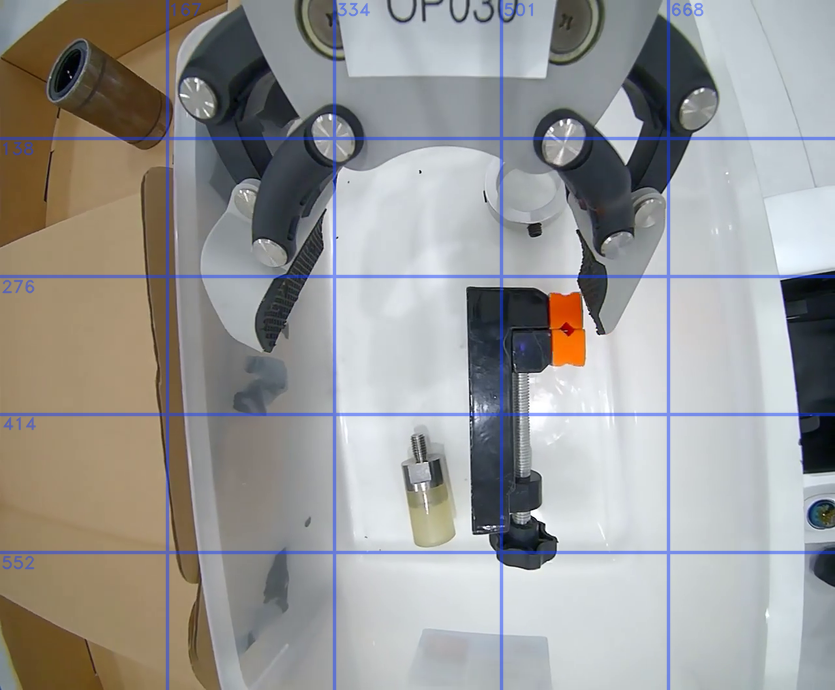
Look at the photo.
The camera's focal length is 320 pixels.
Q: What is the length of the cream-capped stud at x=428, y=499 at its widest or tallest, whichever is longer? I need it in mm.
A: 65
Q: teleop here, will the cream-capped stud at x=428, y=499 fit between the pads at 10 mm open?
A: no
